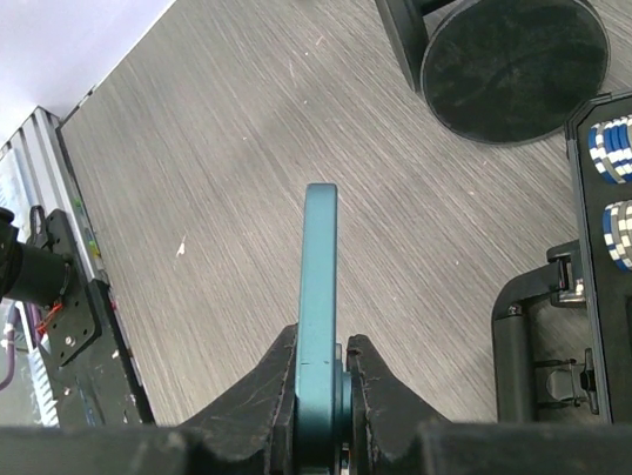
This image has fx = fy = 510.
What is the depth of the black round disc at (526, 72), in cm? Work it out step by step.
Actual size ≈ 11.2 cm
Edges: (422, 72), (605, 72)
Apparent size = 605 − 422 = 183 px
Distance from the camera = focal length × actual size / apparent size = 510 × 11.2 / 183 = 31.2 cm
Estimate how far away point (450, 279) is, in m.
0.368
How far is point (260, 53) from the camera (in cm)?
53.3
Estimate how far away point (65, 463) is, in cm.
3.3
